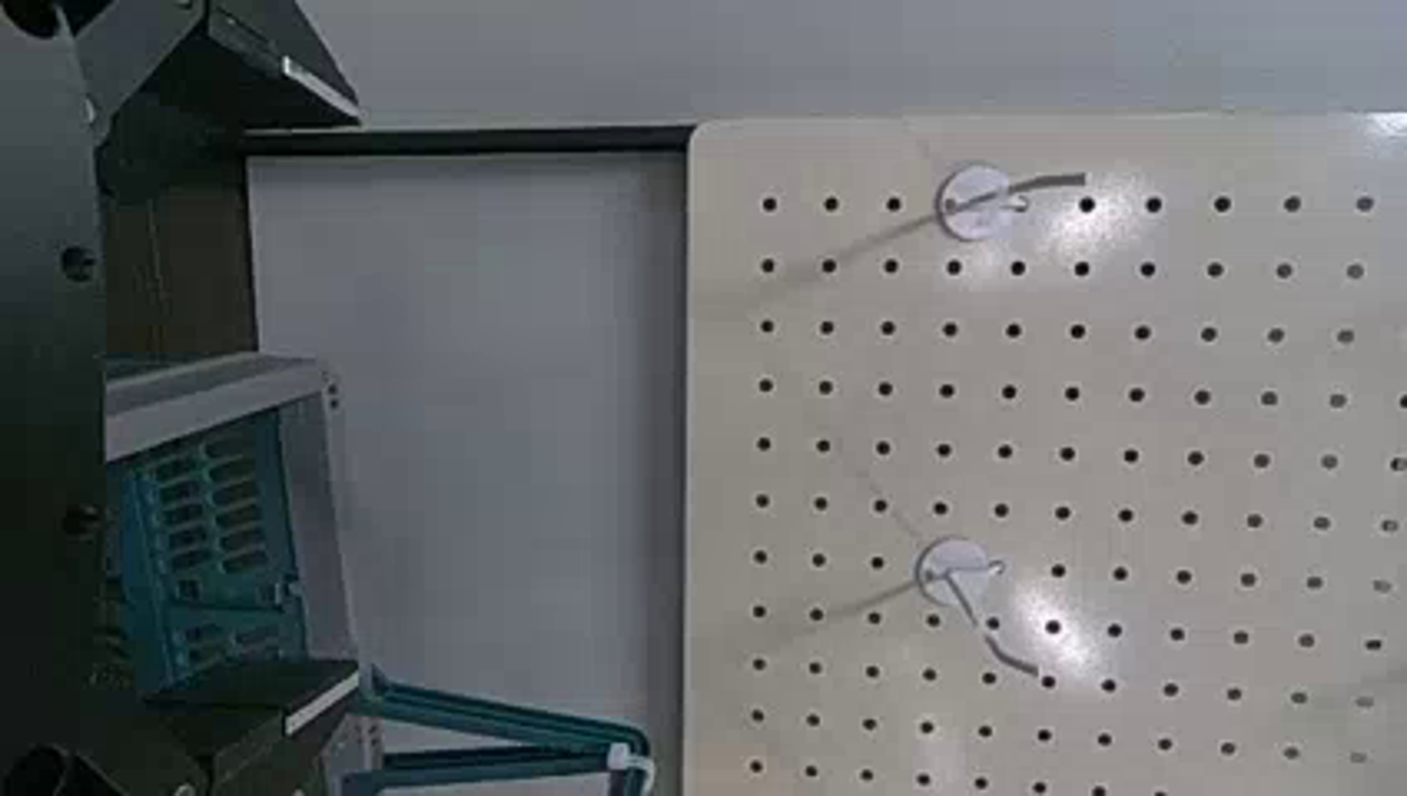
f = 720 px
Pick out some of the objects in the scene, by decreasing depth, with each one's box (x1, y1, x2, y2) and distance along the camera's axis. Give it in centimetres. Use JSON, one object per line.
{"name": "white wall hook", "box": [916, 537, 1005, 607], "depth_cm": 35.2}
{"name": "white pegboard", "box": [684, 116, 1407, 796], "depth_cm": 34.3}
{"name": "white wall hook", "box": [936, 163, 1088, 242], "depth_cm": 32.7}

